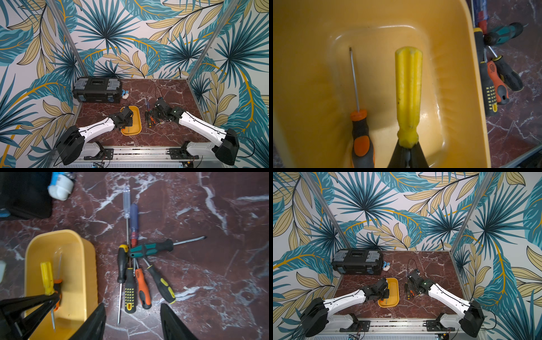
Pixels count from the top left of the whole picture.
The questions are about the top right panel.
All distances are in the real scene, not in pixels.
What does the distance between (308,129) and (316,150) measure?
1.7 centimetres

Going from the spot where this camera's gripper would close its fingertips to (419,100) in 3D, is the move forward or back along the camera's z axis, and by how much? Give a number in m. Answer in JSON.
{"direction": "back", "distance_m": 0.033}

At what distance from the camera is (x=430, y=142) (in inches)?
6.13

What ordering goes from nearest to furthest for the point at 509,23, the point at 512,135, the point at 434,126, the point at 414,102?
the point at 414,102, the point at 434,126, the point at 509,23, the point at 512,135

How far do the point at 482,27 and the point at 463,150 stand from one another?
195mm

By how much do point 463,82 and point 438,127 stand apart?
84 mm

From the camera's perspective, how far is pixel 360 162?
0.346 feet

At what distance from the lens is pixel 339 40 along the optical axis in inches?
4.39

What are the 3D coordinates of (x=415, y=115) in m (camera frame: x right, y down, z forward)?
(0.005, 0.020, 0.063)

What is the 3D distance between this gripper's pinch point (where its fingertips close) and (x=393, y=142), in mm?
56

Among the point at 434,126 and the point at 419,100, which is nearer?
the point at 419,100

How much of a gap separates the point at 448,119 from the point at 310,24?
19.2 centimetres

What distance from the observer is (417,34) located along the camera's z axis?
140 mm

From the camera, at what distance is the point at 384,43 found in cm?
12.8

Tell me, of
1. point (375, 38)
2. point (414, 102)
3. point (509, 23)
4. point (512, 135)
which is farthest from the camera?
point (512, 135)

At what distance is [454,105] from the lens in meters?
0.132

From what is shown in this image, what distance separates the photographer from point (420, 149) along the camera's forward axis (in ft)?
0.235

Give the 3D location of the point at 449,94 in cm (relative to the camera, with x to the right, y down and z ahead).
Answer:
(6.1, 1.5, 13.5)

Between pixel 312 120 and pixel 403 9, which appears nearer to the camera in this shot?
pixel 312 120

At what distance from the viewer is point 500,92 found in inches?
6.88

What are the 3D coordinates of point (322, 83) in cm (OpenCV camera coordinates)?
(-8.7, 0.0, 9.7)

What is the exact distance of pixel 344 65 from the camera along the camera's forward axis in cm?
11.6

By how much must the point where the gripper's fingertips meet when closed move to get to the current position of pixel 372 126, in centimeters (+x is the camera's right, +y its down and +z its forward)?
(-4.8, 0.4, 3.3)

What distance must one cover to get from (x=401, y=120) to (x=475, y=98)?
3.51 inches

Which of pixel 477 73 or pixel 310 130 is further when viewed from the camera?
pixel 477 73

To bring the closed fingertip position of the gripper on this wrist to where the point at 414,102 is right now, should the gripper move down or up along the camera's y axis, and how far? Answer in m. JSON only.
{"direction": "up", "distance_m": 0.039}

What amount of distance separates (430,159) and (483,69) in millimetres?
175
